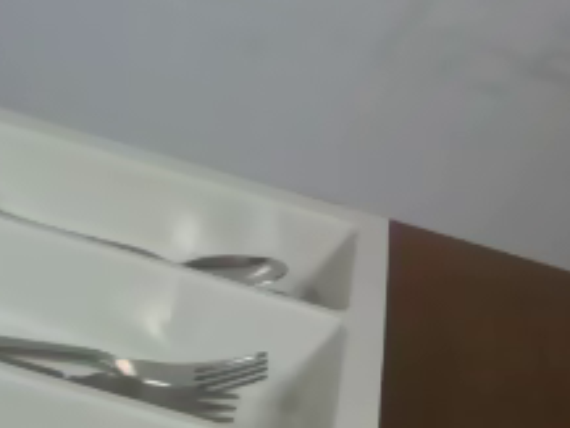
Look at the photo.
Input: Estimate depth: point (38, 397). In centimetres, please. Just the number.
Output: 29.7
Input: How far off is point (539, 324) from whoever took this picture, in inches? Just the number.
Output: 21.3
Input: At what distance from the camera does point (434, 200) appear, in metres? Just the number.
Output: 0.629
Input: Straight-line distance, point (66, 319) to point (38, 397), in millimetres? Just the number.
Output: 104
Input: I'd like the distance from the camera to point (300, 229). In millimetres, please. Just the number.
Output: 485
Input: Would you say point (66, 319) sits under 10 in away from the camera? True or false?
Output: False
